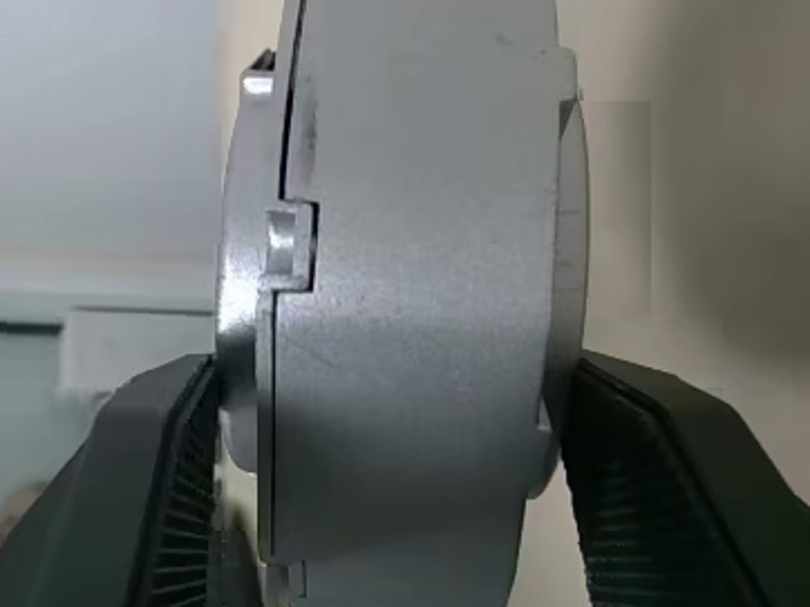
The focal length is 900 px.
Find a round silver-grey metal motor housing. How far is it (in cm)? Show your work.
Pixel: (406, 258)
Edge pixels: (219, 265), (586, 288)
Span in the image = √((586 − 219)² + (288 − 265)²) = 368 px
Actual span ≈ 3.7 cm
Distance = focal length × actual span / span in the image = 900 × 3.7 / 368 = 9.0 cm
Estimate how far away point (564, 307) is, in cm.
8.7
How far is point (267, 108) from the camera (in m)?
0.10
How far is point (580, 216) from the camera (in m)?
0.09
